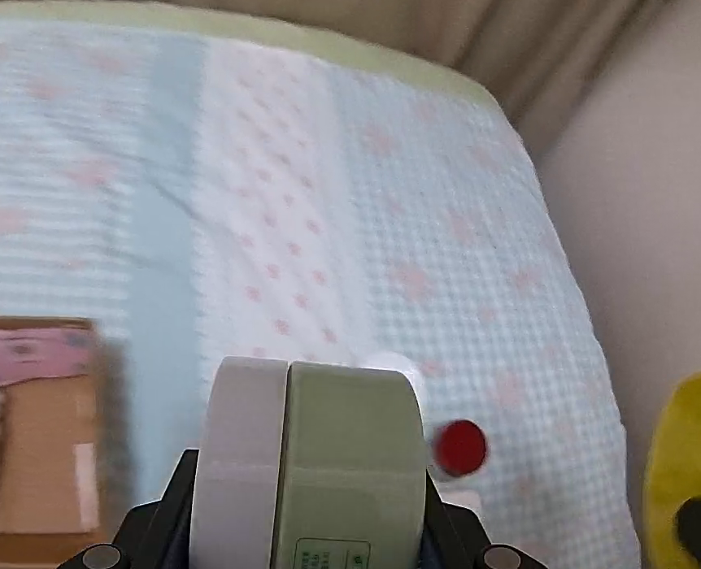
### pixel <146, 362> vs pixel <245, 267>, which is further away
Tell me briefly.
Pixel <245, 267> is the more distant one.

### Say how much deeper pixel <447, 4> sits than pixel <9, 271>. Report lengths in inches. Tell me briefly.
Just about 12.7 inches.

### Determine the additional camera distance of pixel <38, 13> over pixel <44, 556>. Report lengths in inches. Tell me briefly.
Roughly 11.1 inches farther from the camera.

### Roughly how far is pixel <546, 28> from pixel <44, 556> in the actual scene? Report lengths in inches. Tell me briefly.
I'd say 39.1 inches.

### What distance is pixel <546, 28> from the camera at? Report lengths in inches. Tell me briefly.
Its depth is about 29.6 inches.

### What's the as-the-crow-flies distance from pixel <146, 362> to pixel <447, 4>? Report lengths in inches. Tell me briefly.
Somewhere around 27.8 inches.

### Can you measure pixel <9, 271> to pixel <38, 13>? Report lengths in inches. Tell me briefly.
Best guess: 18.1 inches.

